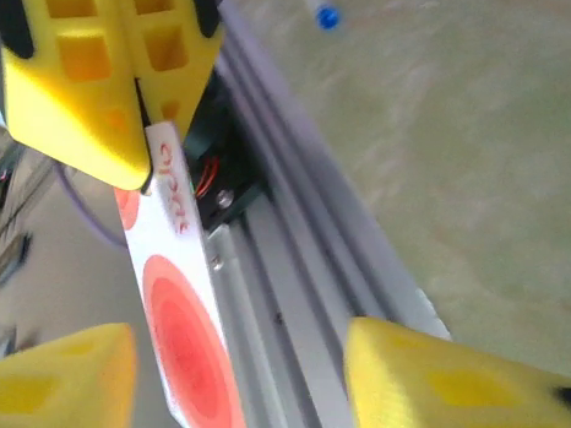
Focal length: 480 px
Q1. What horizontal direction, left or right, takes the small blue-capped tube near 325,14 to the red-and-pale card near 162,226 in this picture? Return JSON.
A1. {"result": "left"}

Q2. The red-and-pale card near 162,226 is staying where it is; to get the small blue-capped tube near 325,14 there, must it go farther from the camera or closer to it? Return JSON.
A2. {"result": "closer"}

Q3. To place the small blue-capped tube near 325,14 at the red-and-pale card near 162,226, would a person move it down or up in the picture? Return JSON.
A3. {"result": "down"}

